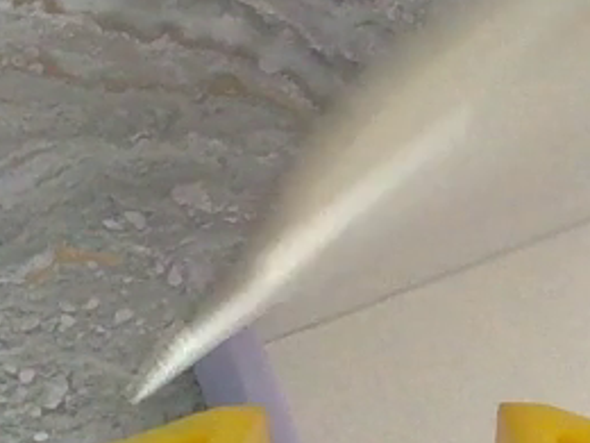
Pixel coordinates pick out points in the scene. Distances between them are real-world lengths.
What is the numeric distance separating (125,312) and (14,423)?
34mm

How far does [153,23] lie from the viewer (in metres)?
0.244

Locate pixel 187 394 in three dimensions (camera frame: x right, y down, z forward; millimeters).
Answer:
(-25, 40, 216)

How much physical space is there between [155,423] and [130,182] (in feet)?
0.192

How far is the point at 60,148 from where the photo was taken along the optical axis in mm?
225

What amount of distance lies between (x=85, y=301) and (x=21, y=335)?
0.016 meters

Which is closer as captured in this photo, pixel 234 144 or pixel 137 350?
pixel 137 350

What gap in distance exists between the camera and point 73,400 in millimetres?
208

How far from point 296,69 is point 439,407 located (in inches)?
3.96

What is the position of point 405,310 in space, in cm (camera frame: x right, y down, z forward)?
(3.0, 2.3, 24.0)

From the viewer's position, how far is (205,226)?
23.1 centimetres

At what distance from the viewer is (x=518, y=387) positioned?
24.2cm

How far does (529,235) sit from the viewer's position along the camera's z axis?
25.2 centimetres

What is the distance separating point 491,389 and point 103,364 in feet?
0.329

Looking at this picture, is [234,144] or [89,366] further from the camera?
[234,144]

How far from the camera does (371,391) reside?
0.229 metres

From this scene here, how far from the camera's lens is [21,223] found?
217 mm

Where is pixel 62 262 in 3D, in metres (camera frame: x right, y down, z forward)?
(-0.054, 0.009, 0.217)

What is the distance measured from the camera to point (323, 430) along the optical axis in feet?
0.729

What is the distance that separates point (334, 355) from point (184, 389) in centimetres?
3.8
